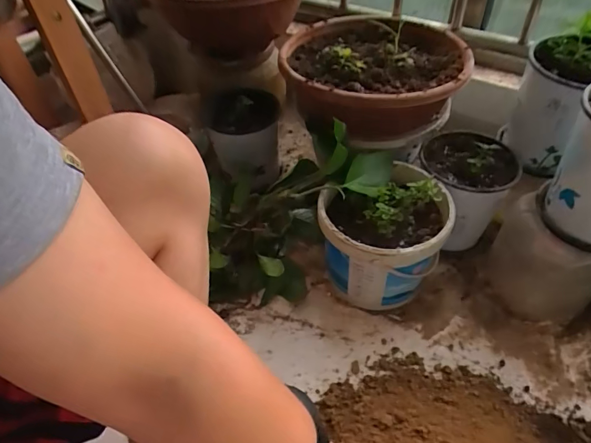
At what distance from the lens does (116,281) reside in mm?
219

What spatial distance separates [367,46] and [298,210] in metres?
0.362

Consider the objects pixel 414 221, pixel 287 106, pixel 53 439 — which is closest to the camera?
pixel 53 439

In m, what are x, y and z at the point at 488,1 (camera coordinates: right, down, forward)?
(0.404, -0.460, 0.861)

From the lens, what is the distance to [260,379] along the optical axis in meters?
0.257

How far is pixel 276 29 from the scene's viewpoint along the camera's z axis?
850mm

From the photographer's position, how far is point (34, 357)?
0.206 metres

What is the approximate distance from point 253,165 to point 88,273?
0.676 m

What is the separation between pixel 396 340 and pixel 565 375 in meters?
0.252

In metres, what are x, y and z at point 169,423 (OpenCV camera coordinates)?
(-0.073, 0.116, 0.237)

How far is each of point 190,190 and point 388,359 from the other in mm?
443

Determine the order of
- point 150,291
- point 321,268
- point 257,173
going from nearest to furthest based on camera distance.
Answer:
point 150,291 < point 321,268 < point 257,173

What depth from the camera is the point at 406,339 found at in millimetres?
678

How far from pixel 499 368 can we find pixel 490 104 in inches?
20.72

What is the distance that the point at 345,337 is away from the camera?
687 mm

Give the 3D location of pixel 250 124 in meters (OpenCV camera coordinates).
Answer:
(-0.089, -0.191, 0.812)

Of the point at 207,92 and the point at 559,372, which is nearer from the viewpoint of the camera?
the point at 559,372

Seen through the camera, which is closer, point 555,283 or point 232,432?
point 232,432

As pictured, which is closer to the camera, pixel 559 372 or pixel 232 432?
pixel 232 432

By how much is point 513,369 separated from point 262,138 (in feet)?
1.931

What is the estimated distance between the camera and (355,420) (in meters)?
0.565

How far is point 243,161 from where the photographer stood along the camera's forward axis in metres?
0.857

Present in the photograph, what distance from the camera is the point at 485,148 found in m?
0.695
